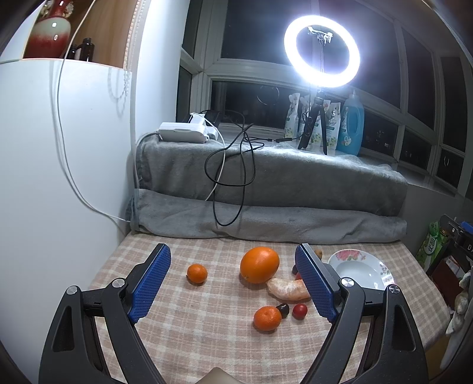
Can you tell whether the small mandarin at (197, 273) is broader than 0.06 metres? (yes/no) No.
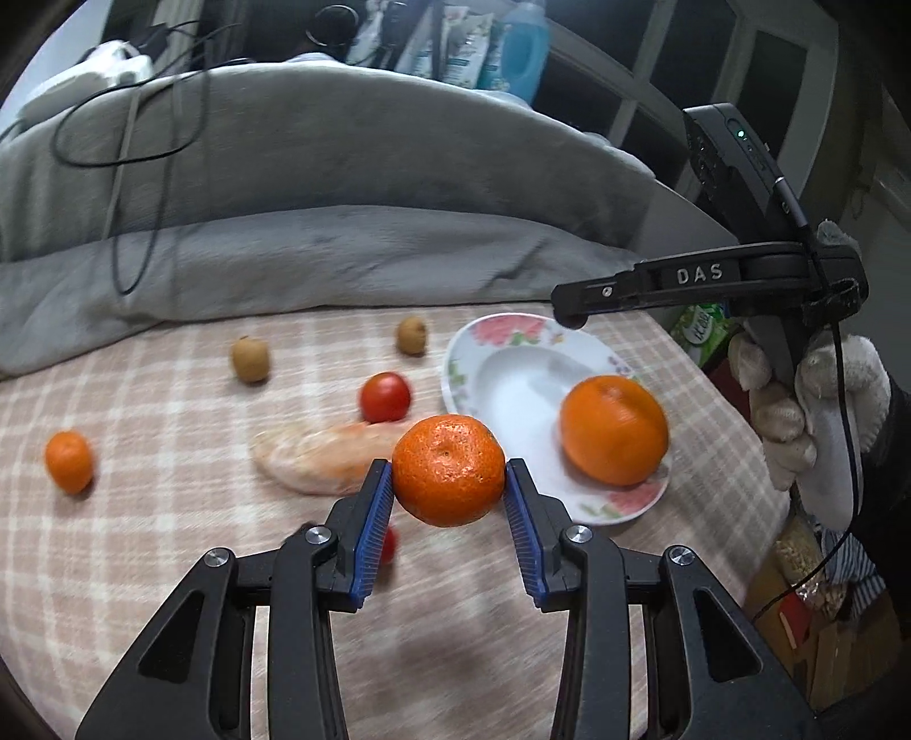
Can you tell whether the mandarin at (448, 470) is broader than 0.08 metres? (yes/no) No.
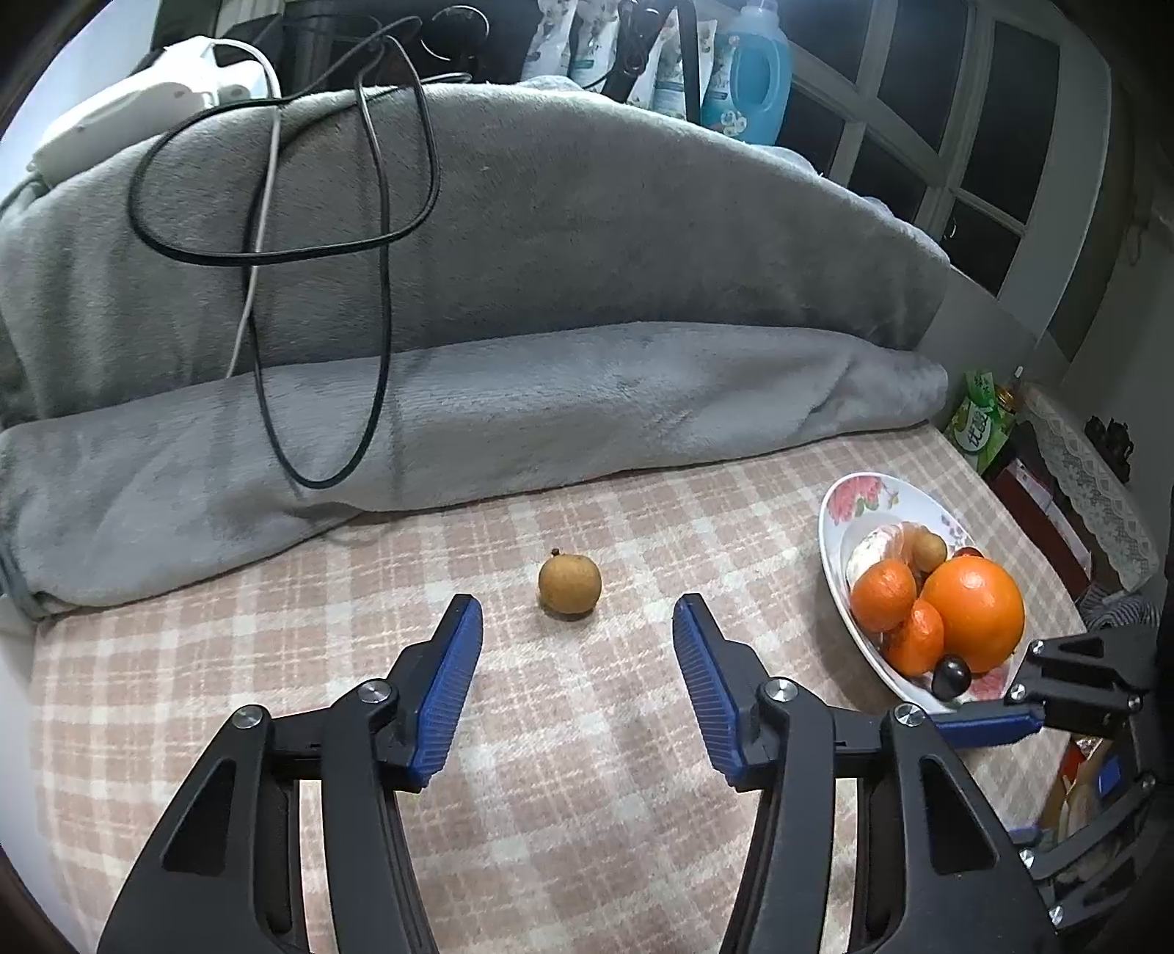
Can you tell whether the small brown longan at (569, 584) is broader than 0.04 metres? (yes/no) No.
